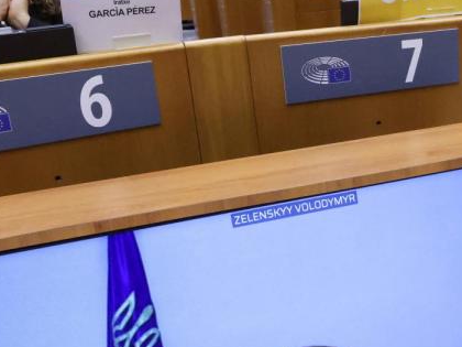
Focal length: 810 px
(1) Now determine: the spot at pixel (x=273, y=343) or the white paper at (x=121, y=6), which is farther from the camera?
Solution: the white paper at (x=121, y=6)
(2) depth of the spot at pixel (x=185, y=252)
I need it in cm.
Solution: 128 cm
(3) Need to know if the blue nameplate at (x=32, y=110) is further from the camera than the spot at pixel (x=46, y=328).
Solution: yes
(4) Tell me how far into the scene the spot at pixel (x=261, y=228) sits, measured from the camera. I need it in cm.
Solution: 131 cm
